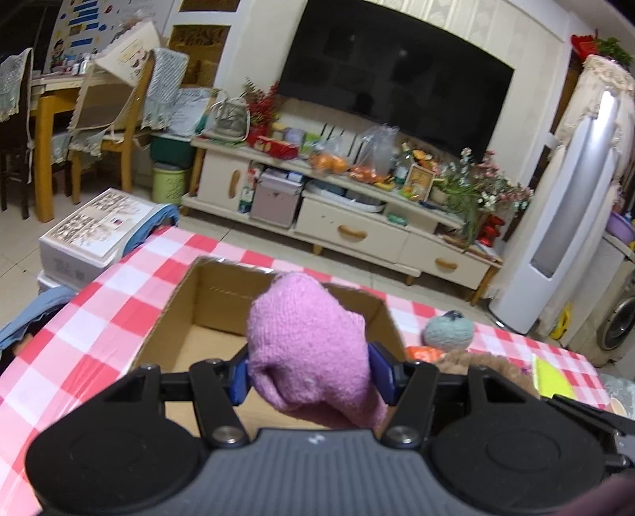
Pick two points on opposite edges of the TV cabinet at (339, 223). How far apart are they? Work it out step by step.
Actual span ≈ 34.0 cm
Endpoints: (331, 249), (353, 180)
Apparent span = sqrt((353 - 331)^2 + (249 - 180)^2) = 72 px
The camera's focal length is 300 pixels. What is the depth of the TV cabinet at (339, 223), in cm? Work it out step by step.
Depth = focal length * actual span / apparent span = 300 * 34.0 / 72 = 141.7 cm
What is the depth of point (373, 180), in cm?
127.0
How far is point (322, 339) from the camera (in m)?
0.118
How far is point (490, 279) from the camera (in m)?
1.426
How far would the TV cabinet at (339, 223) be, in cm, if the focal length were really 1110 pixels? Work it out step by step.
Depth = focal length * actual span / apparent span = 1110 * 34.0 / 72 = 524.2 cm
